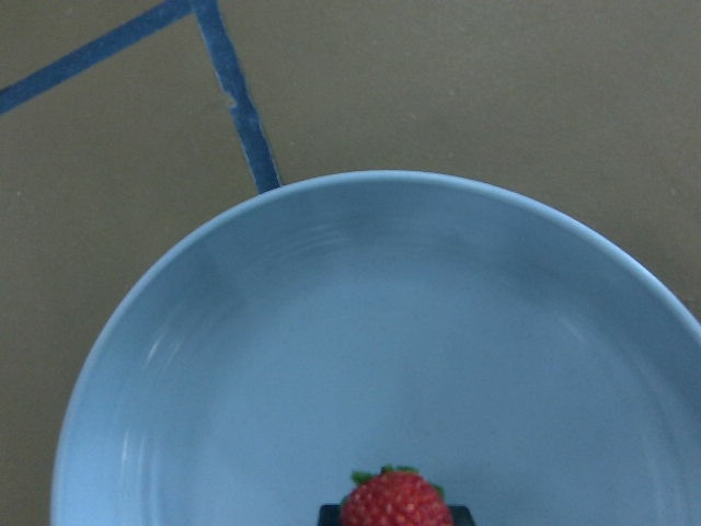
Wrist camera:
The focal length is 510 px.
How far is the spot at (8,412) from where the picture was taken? ~0.192 m.
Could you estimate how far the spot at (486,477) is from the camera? ~0.148 m.
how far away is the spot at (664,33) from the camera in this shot ~0.155 m.
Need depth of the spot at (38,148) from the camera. ~0.199 m.
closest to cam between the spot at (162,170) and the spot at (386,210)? The spot at (386,210).
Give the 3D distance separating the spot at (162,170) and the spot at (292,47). ~0.065 m.
